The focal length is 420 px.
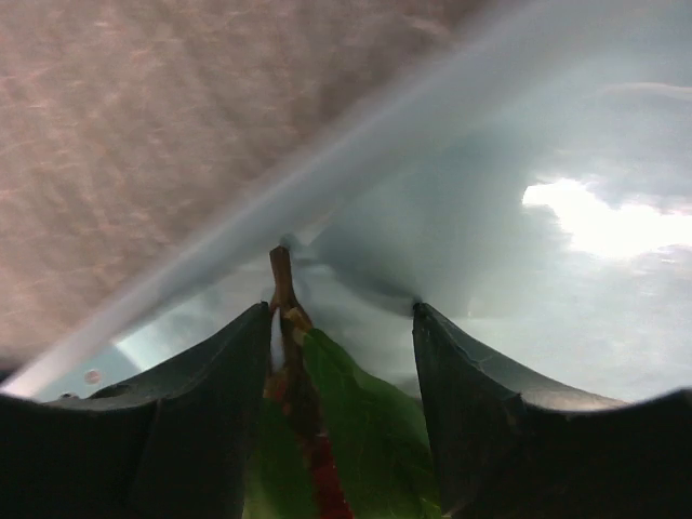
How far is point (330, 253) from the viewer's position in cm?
15.1

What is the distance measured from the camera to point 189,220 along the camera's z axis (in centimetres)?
16.7

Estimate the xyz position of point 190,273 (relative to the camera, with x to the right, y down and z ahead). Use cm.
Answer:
(-6.5, 0.5, 17.8)

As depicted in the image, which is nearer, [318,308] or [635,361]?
[635,361]

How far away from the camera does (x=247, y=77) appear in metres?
0.13

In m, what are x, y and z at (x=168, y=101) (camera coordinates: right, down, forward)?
(-0.060, -0.054, 0.142)

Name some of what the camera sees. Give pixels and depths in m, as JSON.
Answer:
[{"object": "leaf", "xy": [362, 422], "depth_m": 0.120}]

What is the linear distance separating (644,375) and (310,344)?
10.9 centimetres

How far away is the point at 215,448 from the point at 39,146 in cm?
15.8

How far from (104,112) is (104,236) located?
60mm

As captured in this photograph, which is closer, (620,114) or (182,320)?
(620,114)

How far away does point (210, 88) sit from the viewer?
0.442 ft

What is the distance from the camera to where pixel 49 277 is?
0.22m

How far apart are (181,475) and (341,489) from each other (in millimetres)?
61

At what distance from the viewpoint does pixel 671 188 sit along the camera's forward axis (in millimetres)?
106

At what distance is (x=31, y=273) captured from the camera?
0.738 feet

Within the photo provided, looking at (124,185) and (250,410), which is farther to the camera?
(124,185)

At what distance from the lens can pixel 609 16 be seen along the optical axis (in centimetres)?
9.2
